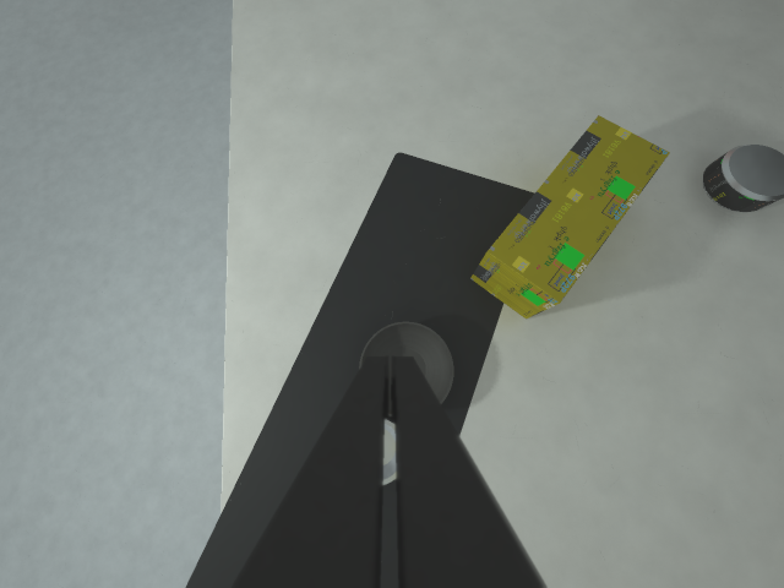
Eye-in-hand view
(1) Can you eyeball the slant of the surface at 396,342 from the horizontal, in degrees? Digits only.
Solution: 31
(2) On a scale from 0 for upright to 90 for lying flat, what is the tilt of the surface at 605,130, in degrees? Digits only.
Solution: 90
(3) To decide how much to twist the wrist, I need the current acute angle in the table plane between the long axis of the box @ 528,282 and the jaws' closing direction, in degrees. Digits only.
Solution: 50
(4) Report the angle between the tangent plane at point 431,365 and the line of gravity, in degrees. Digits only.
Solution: 63
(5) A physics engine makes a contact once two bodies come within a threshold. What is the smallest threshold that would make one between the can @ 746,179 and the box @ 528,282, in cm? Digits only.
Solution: 11.6
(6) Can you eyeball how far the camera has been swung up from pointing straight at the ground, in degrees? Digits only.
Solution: 16
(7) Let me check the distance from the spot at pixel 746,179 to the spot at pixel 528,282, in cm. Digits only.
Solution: 34.4
